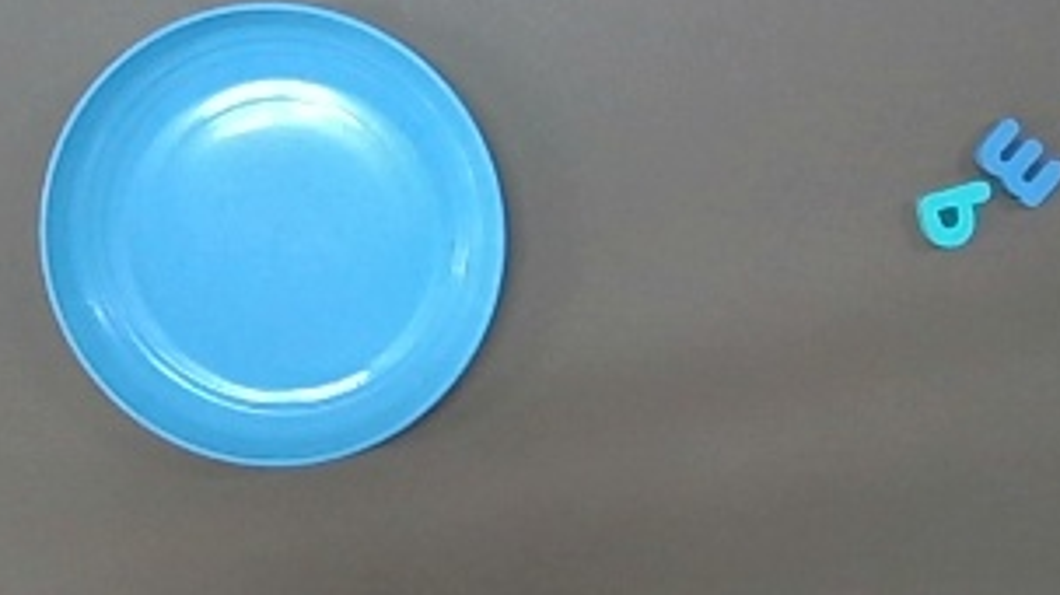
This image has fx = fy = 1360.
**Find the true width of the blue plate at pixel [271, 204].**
197mm

